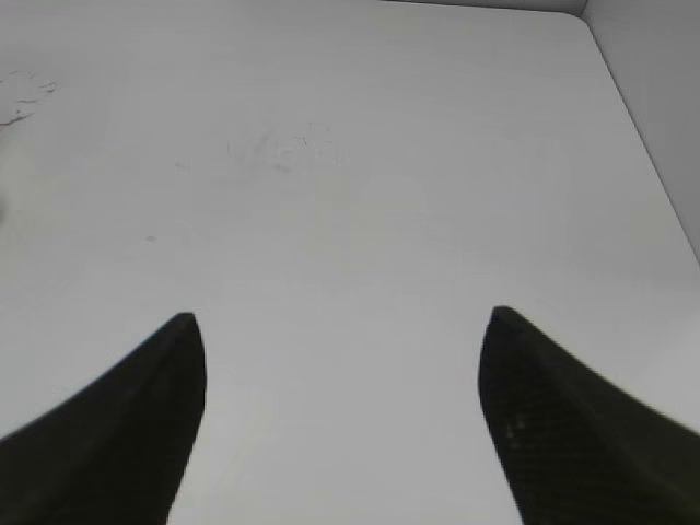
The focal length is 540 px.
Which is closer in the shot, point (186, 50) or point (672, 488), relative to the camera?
point (672, 488)

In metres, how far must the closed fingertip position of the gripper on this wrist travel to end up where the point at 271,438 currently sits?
0.220

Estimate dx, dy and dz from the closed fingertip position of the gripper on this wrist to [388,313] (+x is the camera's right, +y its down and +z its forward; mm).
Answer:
(26, 24, 251)

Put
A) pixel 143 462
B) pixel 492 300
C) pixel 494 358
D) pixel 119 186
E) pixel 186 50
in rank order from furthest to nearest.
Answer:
pixel 186 50 > pixel 119 186 > pixel 492 300 > pixel 494 358 > pixel 143 462

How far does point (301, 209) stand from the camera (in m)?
0.423

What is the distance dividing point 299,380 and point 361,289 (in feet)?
0.261

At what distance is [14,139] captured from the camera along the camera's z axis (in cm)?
44.9

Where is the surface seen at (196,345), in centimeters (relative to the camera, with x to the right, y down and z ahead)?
(-3.3, 2.1, 11.2)

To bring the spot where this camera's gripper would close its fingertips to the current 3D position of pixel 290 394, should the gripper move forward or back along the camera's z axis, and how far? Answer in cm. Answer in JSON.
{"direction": "forward", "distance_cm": 21.2}

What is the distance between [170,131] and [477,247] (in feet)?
0.912

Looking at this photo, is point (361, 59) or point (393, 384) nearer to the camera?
point (393, 384)

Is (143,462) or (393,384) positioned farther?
(393,384)

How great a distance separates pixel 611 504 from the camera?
0.071 metres

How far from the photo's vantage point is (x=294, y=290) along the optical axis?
37.8 cm

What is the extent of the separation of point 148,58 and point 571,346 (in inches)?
17.98

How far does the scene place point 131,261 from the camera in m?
0.384

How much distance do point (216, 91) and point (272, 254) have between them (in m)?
0.197

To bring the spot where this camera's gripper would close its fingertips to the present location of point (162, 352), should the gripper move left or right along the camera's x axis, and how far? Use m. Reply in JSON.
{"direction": "left", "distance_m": 0.033}

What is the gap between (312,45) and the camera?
1.832 ft

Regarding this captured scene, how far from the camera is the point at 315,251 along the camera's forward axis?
400 millimetres

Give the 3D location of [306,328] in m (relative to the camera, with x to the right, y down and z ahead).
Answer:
(-0.031, 0.058, 0.361)

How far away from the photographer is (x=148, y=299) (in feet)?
1.204

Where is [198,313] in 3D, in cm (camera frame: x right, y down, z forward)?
(-10.4, 4.8, 36.3)

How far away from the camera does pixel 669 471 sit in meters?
0.064

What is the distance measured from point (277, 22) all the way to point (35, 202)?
12.25 inches

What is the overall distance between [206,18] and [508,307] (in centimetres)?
43.6

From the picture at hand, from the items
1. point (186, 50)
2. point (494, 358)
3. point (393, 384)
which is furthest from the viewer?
point (186, 50)
